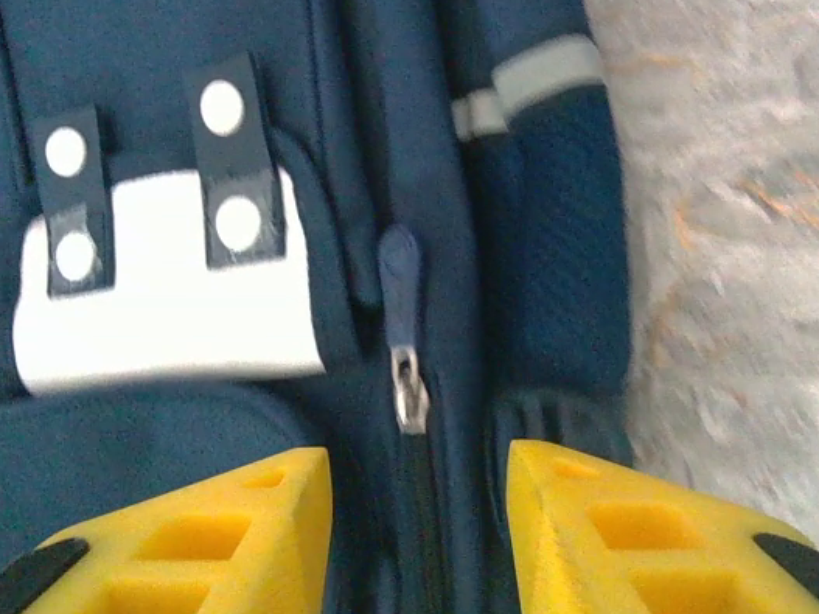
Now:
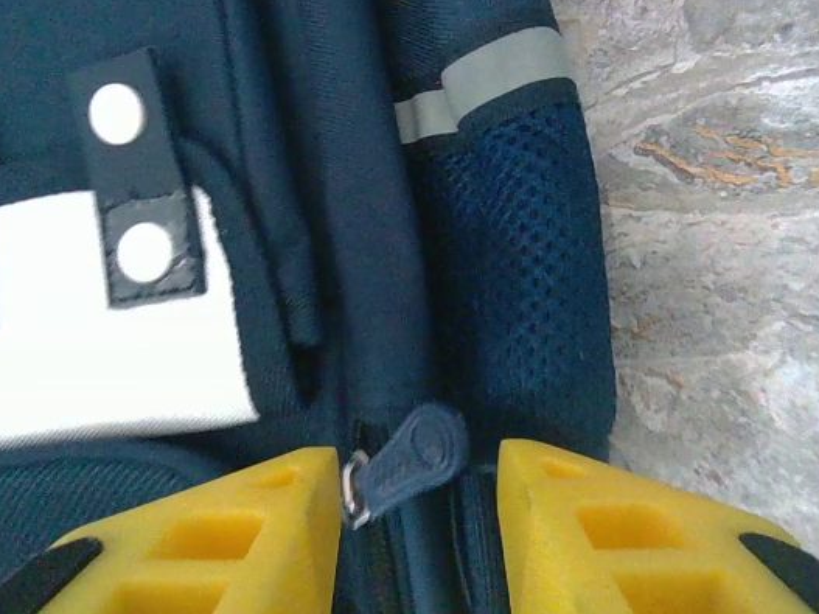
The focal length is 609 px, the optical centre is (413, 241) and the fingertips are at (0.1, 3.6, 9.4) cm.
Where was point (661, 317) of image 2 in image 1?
[735, 339]
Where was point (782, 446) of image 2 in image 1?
out of view
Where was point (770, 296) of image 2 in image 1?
out of view
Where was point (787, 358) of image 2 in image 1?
out of view
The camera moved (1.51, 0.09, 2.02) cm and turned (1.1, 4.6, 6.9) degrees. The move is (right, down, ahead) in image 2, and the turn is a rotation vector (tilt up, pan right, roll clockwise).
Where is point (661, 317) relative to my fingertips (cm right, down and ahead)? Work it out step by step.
Match in image 1: (735, 339)
Lens distortion: small, but the shift is too small to rely on once the turn is undone
Estimated depth ~ 14.2 cm
Right of the camera = (x - centre x) * depth / focal length = (661 - 413) * 14.2 / 609 = 5.8 cm
Down from the camera = (y - centre y) * depth / focal length = (317 - 241) * 14.2 / 609 = 1.8 cm
From the fingertips = (right, down, depth) - fingertips = (5.8, 1.8, 14.2) - (0.1, 3.6, 9.4) = (5.7, -1.8, 4.8) cm
Between the fingers? no
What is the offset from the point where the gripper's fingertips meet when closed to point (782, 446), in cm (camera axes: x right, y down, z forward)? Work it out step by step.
Match in image 1: out of view, so can't triangulate
Estimated depth ~ 13.1 cm
Right of the camera = (x - centre x) * depth / focal length = (782 - 413) * 13.1 / 609 = 7.9 cm
Down from the camera = (y - centre y) * depth / focal length = (446 - 241) * 13.1 / 609 = 4.4 cm
From the fingertips = (right, down, depth) - fingertips = (7.9, 4.4, 13.1) - (0.1, 3.6, 9.4) = (7.8, 0.8, 3.7) cm
Between the fingers? no
